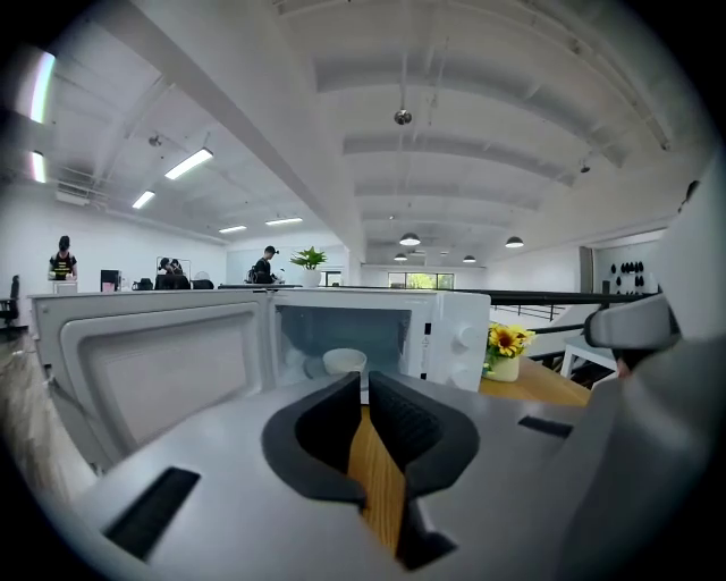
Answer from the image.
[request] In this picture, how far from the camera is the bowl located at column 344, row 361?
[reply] Roughly 37.7 cm
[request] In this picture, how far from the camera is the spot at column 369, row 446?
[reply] Roughly 23.2 cm
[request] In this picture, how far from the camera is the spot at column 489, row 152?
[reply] Roughly 242.1 cm
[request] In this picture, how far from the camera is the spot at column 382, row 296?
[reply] Roughly 31.9 cm
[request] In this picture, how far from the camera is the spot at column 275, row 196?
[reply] Roughly 390.7 cm
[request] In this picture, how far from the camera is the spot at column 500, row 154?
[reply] Roughly 237.2 cm
